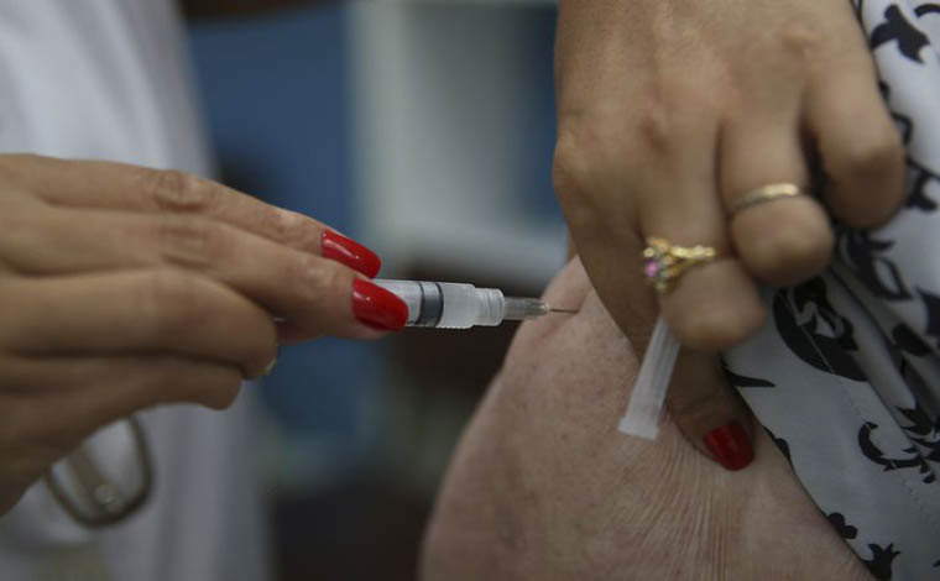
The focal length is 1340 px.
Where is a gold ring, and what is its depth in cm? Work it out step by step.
Position in the image: (672, 262)
Opposite edges: (643, 270), (714, 250)
Span in the image = √((714 − 643)² + (270 − 250)²) = 74 px
Real span ≈ 1.5 cm
Depth = focal length × real span / span in the image = 1340 × 1.5 / 74 = 27.2 cm
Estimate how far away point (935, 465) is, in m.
0.30
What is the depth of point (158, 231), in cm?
28.5
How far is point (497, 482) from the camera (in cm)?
37.9
